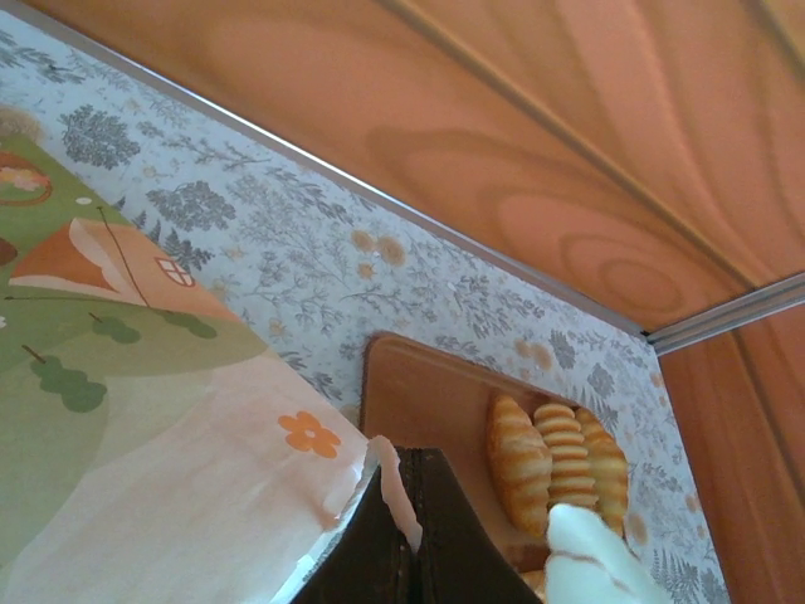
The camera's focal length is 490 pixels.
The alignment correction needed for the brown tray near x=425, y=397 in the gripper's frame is 1.8 cm right and 23.7 cm down.
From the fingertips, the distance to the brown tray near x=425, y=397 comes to 41.0 cm.
